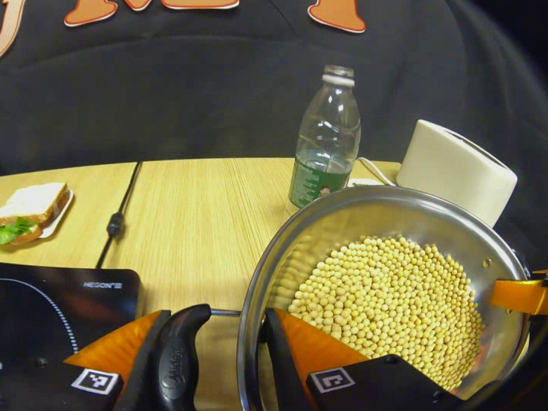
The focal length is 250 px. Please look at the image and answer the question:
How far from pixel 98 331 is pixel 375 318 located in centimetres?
21.0

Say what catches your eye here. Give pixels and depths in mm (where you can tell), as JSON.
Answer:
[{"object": "steel pot", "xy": [307, 236], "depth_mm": 182}, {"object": "black cable", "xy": [115, 224]}, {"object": "plate", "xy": [53, 224], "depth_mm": 225}, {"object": "black induction cooktop", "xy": [14, 312]}, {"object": "water bottle", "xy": [326, 136]}]

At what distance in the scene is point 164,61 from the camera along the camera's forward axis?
338 millimetres

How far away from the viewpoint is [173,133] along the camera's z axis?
0.44 meters

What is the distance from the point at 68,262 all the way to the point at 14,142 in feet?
1.51

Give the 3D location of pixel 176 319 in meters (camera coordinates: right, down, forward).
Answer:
(-0.050, 0.073, 0.112)

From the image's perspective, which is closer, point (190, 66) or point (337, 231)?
point (337, 231)

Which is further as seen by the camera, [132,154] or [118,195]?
[132,154]

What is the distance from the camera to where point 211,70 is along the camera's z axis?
0.38 m

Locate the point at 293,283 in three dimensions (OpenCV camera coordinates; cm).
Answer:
(1.8, 7.0, 18.4)

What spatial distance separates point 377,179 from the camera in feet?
1.56

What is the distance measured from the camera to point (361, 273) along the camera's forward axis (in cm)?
20.2

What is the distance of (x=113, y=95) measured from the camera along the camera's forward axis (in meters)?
0.35

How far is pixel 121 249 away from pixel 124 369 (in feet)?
0.71

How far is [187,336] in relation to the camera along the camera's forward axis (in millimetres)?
101

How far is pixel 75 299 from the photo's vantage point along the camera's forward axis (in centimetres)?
12.7

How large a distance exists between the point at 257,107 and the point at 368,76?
0.936 feet

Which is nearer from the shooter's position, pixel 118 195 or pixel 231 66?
pixel 118 195
